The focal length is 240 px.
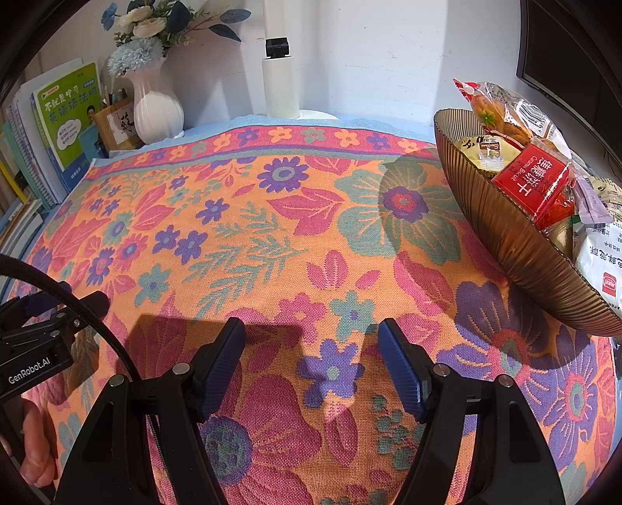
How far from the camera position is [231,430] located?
88 mm

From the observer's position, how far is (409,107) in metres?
0.32

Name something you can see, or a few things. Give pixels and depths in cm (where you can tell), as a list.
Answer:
- red biscuit packet (535, 183)
- ribbed brown bowl (517, 249)
- white lamp post (278, 78): 24.9 cm
- clear-wrapped pastry (505, 113)
- dark monitor (575, 66)

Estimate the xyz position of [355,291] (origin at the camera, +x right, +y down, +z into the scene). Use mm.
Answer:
(26, 18, 136)

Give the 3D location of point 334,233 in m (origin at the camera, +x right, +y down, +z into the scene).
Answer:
(0.017, -0.018, 0.165)

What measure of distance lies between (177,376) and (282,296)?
7.7 cm

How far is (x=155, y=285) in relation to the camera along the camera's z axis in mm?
141

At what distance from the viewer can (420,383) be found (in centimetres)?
6.6

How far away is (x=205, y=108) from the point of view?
35.3 cm

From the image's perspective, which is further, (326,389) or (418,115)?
(418,115)

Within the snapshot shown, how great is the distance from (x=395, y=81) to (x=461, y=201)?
305 millimetres

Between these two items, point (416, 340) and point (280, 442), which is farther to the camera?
point (416, 340)

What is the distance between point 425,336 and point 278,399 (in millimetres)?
83

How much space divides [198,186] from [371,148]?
0.18 meters

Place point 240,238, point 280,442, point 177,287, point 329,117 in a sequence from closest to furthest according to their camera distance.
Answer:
1. point 280,442
2. point 177,287
3. point 240,238
4. point 329,117

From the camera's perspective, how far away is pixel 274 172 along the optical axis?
21.6cm

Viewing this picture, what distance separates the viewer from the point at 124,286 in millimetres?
141

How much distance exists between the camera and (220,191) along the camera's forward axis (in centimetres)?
20.3
